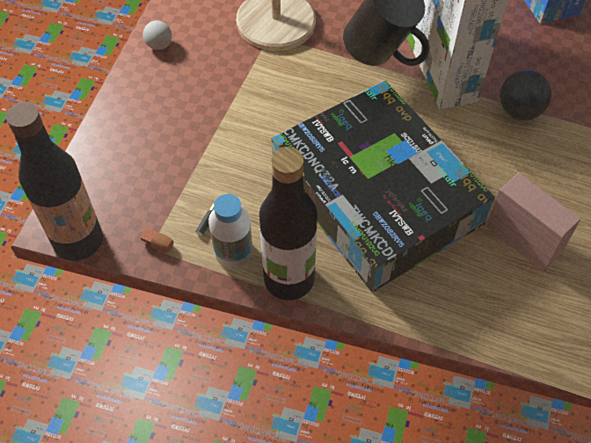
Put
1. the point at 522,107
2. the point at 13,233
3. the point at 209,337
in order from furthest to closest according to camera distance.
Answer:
the point at 13,233
the point at 209,337
the point at 522,107

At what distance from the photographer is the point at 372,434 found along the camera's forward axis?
1733 millimetres

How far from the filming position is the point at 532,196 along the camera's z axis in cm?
90.7

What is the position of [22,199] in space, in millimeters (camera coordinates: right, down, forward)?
(-693, -57, 2062)

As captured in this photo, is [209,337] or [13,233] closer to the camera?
[209,337]

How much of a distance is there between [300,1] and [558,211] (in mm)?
507

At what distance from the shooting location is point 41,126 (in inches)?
31.02

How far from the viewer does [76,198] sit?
871mm

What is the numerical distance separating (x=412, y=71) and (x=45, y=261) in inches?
21.68

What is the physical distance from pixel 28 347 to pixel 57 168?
3.713 feet

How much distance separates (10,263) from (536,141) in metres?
1.374

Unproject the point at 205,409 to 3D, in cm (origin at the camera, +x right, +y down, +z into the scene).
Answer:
(-19.7, 41.2, 176.5)

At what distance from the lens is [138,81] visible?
1106 millimetres

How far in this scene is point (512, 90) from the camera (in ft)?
3.369

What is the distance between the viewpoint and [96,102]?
3.562ft

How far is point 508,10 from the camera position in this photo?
46.61 inches

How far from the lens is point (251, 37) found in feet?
3.713

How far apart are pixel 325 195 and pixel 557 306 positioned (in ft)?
0.980

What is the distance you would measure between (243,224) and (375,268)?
15.5 cm

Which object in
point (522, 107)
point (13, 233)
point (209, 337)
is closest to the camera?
point (522, 107)

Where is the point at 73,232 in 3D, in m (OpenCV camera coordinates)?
(-0.248, 0.012, 0.906)
